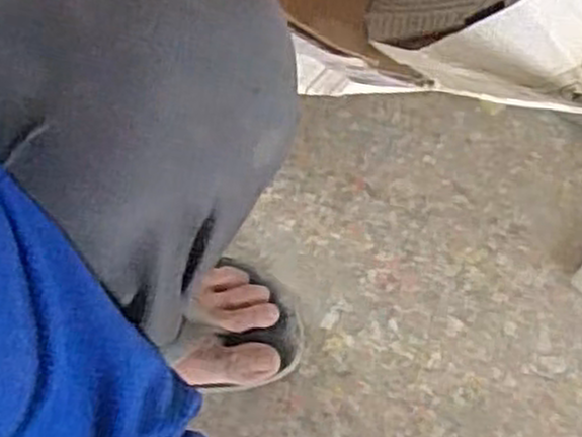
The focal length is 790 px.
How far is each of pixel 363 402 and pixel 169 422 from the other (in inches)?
14.14

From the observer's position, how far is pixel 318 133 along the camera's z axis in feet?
2.31

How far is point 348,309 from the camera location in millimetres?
650

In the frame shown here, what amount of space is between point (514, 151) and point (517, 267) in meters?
0.11

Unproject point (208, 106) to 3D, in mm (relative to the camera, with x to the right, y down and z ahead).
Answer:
(-24, -34, 247)

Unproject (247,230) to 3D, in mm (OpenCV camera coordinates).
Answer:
(-34, 9, 678)

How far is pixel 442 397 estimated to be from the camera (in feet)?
2.04

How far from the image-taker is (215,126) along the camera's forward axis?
252 mm

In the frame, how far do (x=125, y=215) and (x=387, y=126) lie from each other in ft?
1.53

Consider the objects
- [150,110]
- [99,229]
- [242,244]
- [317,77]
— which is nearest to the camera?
[150,110]

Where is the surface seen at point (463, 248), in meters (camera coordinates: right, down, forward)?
(0.145, 0.025, 0.655)

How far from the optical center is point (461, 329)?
635mm

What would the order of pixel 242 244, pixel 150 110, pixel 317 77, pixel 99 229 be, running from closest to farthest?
1. pixel 150 110
2. pixel 99 229
3. pixel 317 77
4. pixel 242 244

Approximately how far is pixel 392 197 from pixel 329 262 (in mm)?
78

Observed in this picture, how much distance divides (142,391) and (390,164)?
0.44m

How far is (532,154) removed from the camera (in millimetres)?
675

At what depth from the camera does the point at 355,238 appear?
2.193 ft

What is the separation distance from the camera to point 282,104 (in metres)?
0.28

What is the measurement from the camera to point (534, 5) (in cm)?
51.2

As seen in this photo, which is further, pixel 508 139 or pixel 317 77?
pixel 508 139

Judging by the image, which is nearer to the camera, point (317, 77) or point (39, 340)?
point (39, 340)

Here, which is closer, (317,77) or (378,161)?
(317,77)

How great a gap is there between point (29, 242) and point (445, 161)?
1.602 feet
